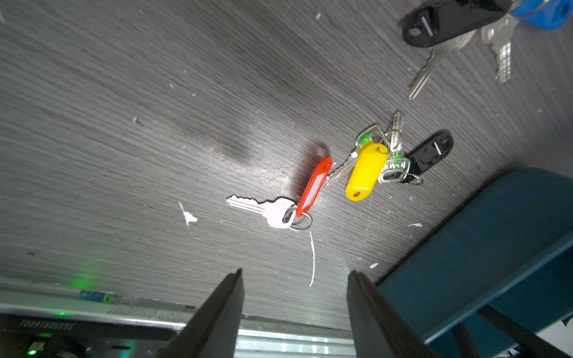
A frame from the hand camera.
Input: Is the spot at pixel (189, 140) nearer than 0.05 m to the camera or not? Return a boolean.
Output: False
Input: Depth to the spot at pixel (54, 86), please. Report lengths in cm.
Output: 9.7 cm.
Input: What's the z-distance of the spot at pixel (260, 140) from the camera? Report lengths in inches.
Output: 5.1 in.
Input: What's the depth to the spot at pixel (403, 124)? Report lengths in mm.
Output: 142 mm.
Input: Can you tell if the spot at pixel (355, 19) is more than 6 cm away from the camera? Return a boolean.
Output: True
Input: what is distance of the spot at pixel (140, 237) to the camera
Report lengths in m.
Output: 0.147 m.
